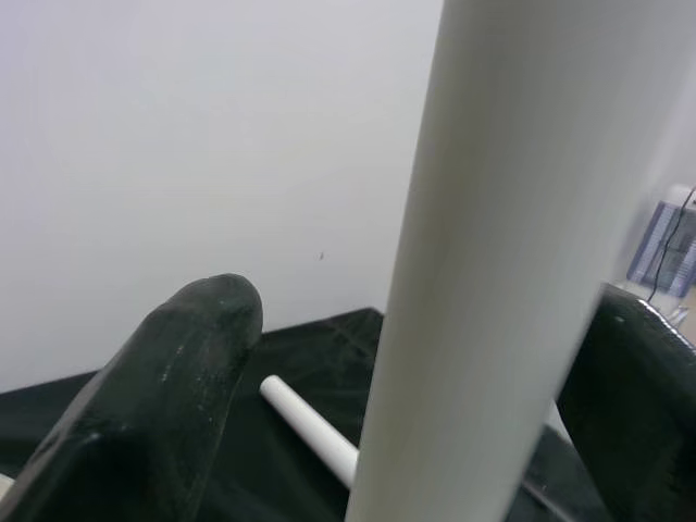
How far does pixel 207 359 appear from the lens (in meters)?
0.067

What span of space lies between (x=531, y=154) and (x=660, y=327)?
0.037 metres

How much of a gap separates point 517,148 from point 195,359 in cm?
5.1

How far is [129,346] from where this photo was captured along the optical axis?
2.48 inches

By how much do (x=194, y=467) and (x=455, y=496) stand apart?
40 millimetres

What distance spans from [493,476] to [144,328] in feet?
0.194

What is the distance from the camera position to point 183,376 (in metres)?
0.061

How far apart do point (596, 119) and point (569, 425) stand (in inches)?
2.09

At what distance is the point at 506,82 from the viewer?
4.9 centimetres

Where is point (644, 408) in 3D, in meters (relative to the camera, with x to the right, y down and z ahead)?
(0.041, 0.021, 0.063)

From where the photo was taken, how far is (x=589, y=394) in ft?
0.241

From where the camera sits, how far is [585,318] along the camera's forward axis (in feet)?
0.226

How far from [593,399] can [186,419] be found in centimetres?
6.3

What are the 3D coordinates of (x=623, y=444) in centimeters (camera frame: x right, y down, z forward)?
(4.1, 2.8, 6.8)

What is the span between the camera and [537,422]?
0.241 feet

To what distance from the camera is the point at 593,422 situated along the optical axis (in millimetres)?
73

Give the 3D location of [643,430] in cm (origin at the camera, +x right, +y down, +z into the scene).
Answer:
(4.1, 2.4, 6.3)

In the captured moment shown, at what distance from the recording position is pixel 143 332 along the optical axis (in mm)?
65
